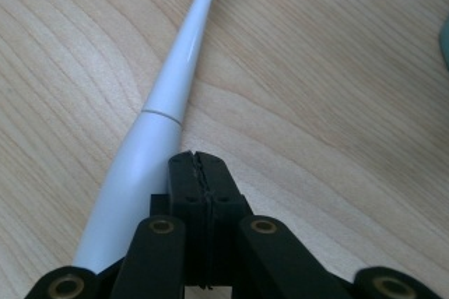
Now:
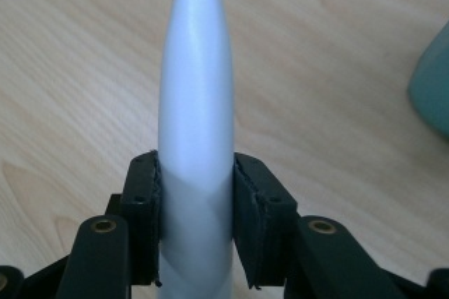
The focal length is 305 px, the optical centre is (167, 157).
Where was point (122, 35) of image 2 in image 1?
out of view
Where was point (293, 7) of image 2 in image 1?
out of view
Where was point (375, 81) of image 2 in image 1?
[394, 23]
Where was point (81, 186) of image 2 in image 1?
out of view
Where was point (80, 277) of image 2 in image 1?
on the gripper
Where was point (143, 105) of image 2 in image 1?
[58, 41]
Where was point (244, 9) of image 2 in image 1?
out of view
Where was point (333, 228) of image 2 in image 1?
on the gripper
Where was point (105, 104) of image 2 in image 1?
[3, 37]
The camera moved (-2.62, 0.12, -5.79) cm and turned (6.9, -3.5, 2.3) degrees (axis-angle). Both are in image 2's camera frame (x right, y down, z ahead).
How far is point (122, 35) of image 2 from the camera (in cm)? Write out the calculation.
In image 1: out of view, so can't triangulate
Depth ≈ 22.5 cm
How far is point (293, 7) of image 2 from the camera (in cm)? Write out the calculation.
In image 1: out of view, so can't triangulate
Depth ≈ 21.3 cm
